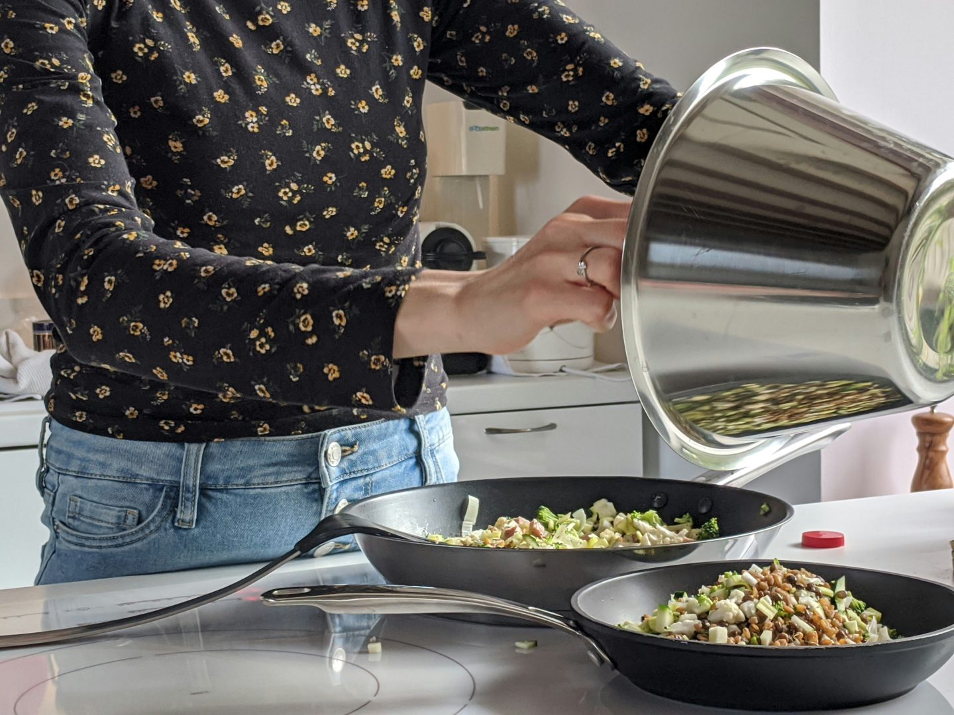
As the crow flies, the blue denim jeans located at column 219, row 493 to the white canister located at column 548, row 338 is 119.6 cm.
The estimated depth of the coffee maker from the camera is 269.6 cm.
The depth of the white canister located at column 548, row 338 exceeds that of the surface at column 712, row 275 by 151.2 cm.
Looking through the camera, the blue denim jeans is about 124.5 cm away.
